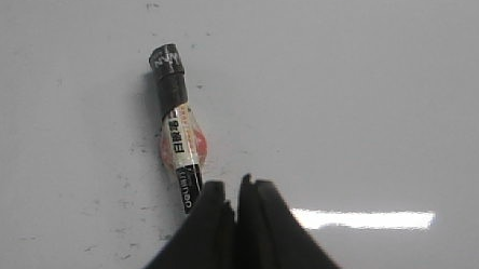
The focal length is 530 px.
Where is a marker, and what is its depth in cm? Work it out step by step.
Location: (181, 144)
Endpoints: (161, 133), (197, 122)
Span in pixels = √((197 - 161)² + (133 - 122)²) = 38 px
Real span ≈ 2.4 cm
Depth = focal length × real span / span in pixels = 530 × 2.4 / 38 = 33.5 cm
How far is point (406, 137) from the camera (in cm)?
35.8
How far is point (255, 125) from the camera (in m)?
0.36
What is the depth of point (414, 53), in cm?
37.4
